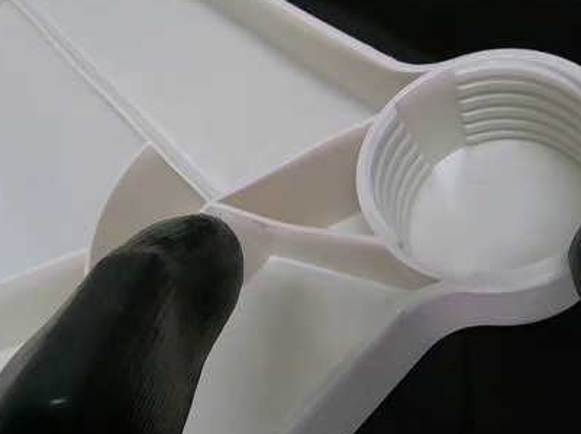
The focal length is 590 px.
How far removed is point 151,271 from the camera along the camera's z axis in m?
0.074

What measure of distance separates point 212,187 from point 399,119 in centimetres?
5.6

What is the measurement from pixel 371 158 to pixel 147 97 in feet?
0.315

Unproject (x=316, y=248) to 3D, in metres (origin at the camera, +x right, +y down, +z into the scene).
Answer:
(0.007, 0.007, 0.139)

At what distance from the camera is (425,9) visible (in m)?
0.200

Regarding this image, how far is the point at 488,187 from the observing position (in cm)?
13.4

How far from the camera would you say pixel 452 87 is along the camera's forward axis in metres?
0.130

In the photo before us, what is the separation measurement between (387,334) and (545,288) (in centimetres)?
3.0

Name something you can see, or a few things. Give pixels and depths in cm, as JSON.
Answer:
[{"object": "empty threaded socket", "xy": [497, 181], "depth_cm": 13.3}]

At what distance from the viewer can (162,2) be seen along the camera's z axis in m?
0.214

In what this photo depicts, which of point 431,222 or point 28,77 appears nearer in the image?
point 431,222

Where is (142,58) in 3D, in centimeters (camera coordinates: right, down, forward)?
(-5.0, -5.5, 20.5)

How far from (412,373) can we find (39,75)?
17.9cm

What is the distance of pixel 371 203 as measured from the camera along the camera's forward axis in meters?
0.128

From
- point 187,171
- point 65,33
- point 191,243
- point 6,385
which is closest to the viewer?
point 6,385

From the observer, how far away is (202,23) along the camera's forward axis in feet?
0.655

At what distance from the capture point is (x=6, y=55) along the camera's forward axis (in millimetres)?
251

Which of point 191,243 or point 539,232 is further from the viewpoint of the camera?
point 539,232
